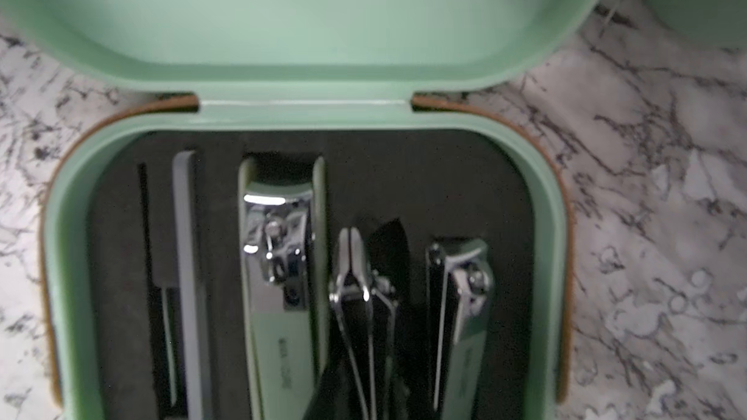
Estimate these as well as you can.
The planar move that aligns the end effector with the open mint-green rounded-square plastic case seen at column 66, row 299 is seven centimetres left and two centimetres up.
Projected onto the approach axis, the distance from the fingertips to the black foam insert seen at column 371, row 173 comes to two centimetres.
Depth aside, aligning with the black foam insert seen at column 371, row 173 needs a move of zero centimetres left and four centimetres up.
